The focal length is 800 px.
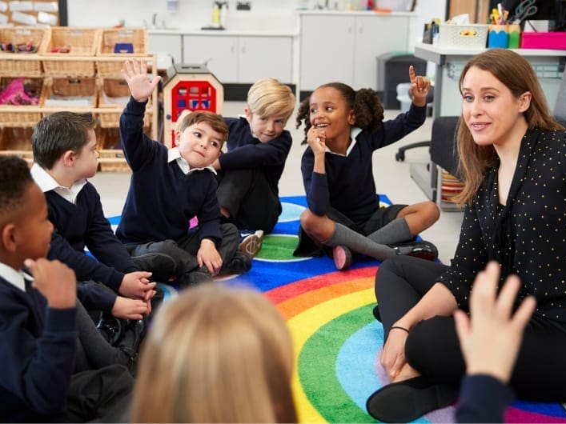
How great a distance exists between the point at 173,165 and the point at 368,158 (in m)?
0.79

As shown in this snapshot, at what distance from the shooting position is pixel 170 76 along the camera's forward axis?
399 centimetres

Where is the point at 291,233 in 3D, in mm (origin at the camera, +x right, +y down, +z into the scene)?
(37, 90, 3388)

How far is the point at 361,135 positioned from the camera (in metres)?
3.08

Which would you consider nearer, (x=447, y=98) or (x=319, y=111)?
(x=319, y=111)

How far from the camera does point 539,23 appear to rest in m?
4.56

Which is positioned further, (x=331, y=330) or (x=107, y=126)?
(x=107, y=126)

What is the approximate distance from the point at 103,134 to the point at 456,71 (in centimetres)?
202

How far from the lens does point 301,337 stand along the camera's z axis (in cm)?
228

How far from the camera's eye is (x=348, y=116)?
9.94 feet

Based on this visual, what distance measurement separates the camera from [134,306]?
210 cm

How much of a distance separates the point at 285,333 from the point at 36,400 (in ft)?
1.93

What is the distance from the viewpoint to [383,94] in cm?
717

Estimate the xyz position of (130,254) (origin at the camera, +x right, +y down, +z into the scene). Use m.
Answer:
(-0.51, 0.14, 2.68)

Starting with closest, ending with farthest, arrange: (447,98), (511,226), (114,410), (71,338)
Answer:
(71,338) → (114,410) → (511,226) → (447,98)

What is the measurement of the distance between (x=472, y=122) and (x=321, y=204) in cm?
96

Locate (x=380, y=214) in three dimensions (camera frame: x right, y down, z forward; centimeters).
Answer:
(38, 1, 311)

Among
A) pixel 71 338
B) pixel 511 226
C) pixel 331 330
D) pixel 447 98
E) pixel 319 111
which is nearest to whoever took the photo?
pixel 71 338

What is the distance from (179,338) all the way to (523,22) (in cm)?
389

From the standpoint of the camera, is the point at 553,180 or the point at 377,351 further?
the point at 377,351

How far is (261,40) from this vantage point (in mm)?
7408

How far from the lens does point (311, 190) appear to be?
113 inches

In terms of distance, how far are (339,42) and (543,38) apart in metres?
3.43
